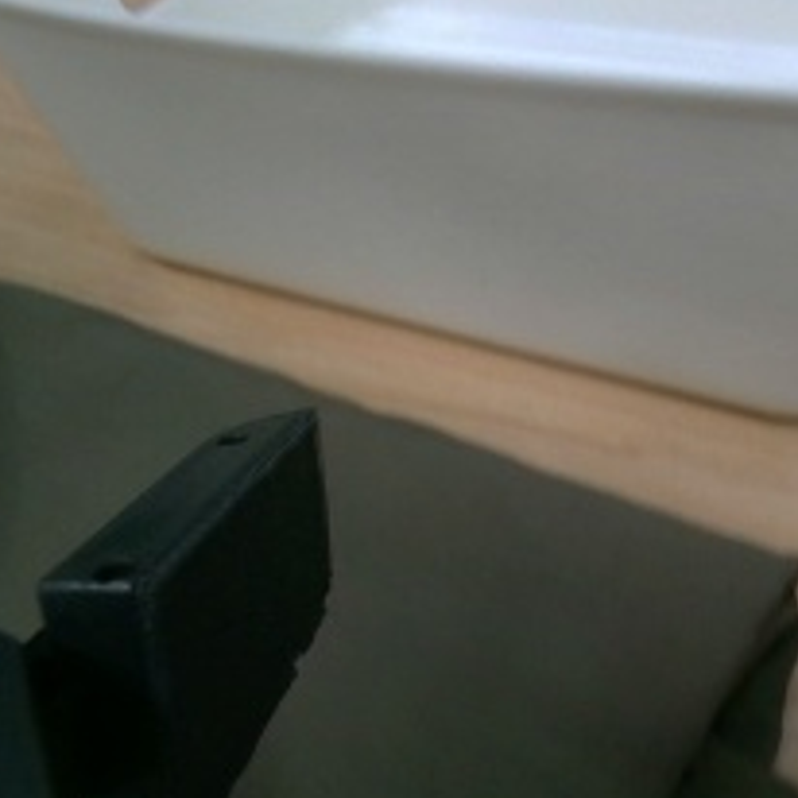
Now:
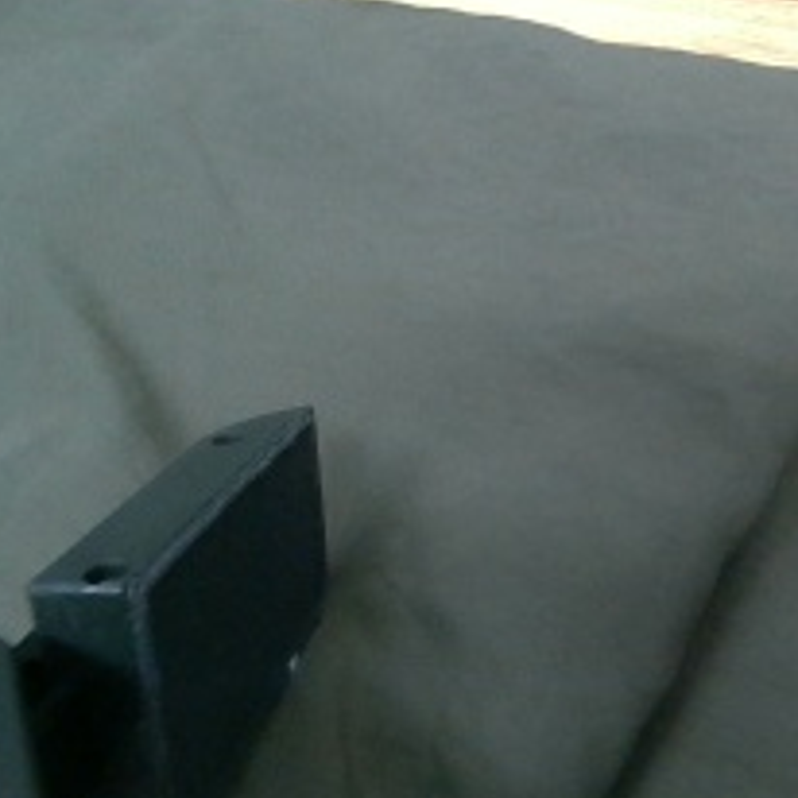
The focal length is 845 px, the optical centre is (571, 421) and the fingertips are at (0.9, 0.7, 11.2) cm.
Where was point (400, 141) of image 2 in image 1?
[392, 552]
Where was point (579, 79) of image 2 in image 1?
[518, 510]
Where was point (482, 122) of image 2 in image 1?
[450, 542]
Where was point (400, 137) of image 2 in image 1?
[392, 548]
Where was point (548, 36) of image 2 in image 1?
[503, 468]
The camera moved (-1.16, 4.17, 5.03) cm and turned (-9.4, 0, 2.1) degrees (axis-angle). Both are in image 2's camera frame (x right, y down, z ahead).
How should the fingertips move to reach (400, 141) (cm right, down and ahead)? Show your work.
Match in image 1: (392, 552)
Lens distortion: small
With the camera's turn undone = (392, 552) rotated by (9.4, 0, -2.1) degrees = (397, 419)
Disparity in y = 419 − 141 = 278 px
Pixels from centre = 419 − 421 = -2 px
Depth = (focal length × move down − pixels from centre × move ahead) ÷ disparity = (845 × 4.17 − (-2) × 5.03) ÷ 278 = (3523.65 − (-10.06)) ÷ 278 = 3533.71 ÷ 278 = 12.7 cm
Right of the camera = (x − centre x) × depth ÷ focal length = (400 − 571) × 12.7 ÷ 845 = -2.6 cm
Down from the camera = (y − centre y) × depth ÷ focal length = (141 − 421) × 12.7 ÷ 845 = -4.2 cm
Offset = (right, down, depth) − fingertips = (-2.6, -4.2, 12.7) − (0.9, 0.7, 11.2) = (-3.5, -4.9, 1.5) cm
Between the fingers? no
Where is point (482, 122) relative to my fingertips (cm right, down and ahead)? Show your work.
Match in image 1: (450, 542)
Lens distortion: small
With the camera's turn undone = (450, 542) rotated by (9.4, 0, -2.1) degrees = (453, 407)
Disparity in y = 407 − 122 = 285 px
Pixels from centre = 407 − 421 = -14 px
Depth = (focal length × move down − pixels from centre × move ahead) ÷ disparity = (845 × 4.17 − (-14) × 5.03) ÷ 285 = (3523.65 − (-70.42)) ÷ 285 = 3594.07 ÷ 285 = 12.6 cm
Right of the camera = (x − centre x) × depth ÷ focal length = (482 − 571) × 12.6 ÷ 845 = -1.3 cm
Down from the camera = (y − centre y) × depth ÷ focal length = (122 − 421) × 12.6 ÷ 845 = -4.5 cm
Offset = (right, down, depth) − fingertips = (-1.3, -4.5, 12.6) − (0.9, 0.7, 11.2) = (-2.2, -5.2, 1.4) cm
Between the fingers? no
